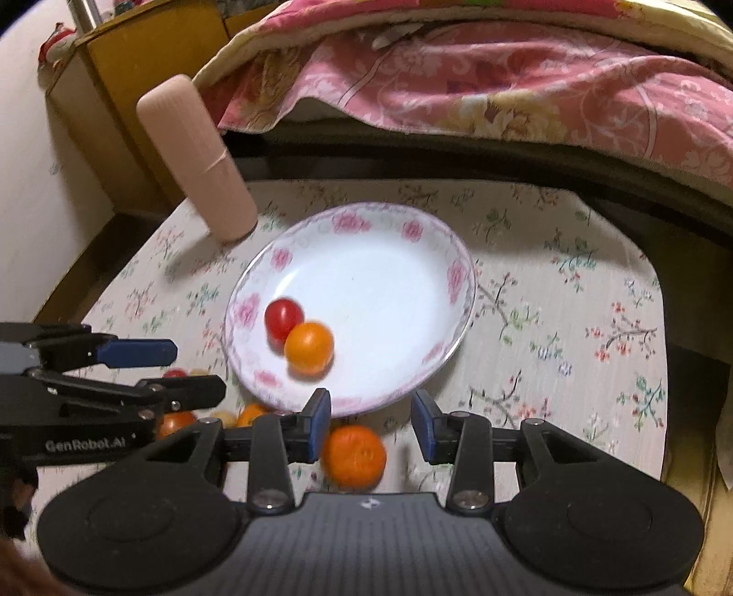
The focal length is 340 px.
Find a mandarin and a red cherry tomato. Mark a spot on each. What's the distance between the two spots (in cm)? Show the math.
Mandarin: at (354, 454), depth ≈ 17.3 cm
Red cherry tomato: at (283, 317), depth ≈ 23.5 cm
Gap across the image ≈ 9.0 cm
Depth gap = 23.5 - 17.3 = 6.2 cm
Straight-line distance = sqrt(gap across the image^2 + depth gap^2) = sqrt(9.0^2 + 6.2^2) = 10.9 cm
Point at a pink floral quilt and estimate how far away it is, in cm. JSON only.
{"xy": [504, 74], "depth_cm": 18.9}
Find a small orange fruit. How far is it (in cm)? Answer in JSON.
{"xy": [308, 347], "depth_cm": 21.3}
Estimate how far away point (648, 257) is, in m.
0.213
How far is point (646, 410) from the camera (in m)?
0.163
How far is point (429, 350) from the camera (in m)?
0.211
